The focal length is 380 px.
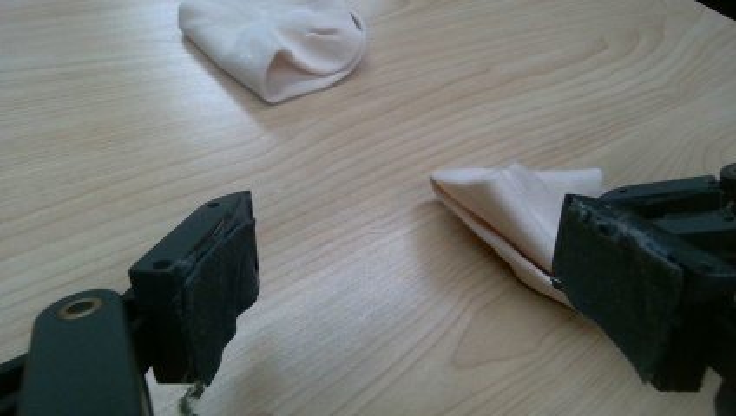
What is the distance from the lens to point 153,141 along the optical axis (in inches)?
6.56

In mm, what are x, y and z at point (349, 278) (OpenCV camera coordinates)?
(-7, 26, 142)

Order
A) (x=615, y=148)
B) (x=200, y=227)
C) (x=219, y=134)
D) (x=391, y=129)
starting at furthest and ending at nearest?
(x=615, y=148) → (x=391, y=129) → (x=219, y=134) → (x=200, y=227)

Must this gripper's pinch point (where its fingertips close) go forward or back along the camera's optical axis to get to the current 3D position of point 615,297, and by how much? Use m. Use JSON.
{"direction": "back", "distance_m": 0.036}

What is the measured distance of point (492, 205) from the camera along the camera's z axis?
141 mm

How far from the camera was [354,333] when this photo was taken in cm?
13.0

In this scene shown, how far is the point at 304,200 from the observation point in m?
0.161

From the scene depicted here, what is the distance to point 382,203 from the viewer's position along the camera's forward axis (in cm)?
16.6

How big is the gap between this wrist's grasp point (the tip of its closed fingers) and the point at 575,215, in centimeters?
4.7

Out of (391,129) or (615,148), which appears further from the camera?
(615,148)

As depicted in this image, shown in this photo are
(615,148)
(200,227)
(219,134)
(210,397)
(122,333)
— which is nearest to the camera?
(122,333)

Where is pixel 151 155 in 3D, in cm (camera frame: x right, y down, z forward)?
(-9.3, -2.3, 16.2)

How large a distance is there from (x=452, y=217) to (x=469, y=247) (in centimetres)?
1.6

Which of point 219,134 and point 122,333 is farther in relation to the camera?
point 219,134

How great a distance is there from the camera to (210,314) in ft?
0.242

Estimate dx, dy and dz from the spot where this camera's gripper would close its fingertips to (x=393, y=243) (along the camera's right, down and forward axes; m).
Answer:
(0.001, 0.007, 0.041)

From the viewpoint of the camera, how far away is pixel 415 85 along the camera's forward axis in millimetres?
223

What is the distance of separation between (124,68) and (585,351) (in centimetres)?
24.7

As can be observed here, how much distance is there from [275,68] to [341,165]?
0.062 meters

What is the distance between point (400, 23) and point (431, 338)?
0.222m

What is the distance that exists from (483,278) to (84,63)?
0.219 metres

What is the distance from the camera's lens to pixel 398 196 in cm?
17.0

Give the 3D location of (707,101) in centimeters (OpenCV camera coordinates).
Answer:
(24.4, -7.7, 27.0)

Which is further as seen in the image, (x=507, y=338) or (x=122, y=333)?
(x=507, y=338)

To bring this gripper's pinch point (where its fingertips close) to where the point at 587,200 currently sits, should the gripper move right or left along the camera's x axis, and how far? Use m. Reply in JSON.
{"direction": "right", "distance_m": 0.042}

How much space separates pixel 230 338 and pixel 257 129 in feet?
0.399

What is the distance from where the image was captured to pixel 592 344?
14.2 centimetres
